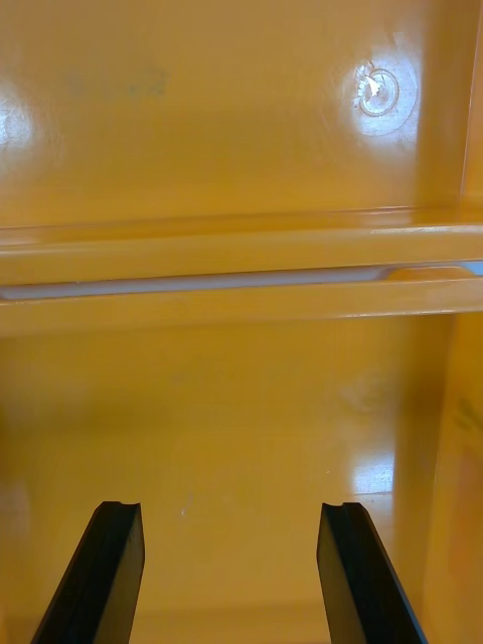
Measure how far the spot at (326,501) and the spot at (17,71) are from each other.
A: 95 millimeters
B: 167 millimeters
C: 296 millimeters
C
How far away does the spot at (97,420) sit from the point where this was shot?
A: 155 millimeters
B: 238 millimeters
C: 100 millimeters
B
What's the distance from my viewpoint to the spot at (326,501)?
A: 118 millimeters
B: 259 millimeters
B
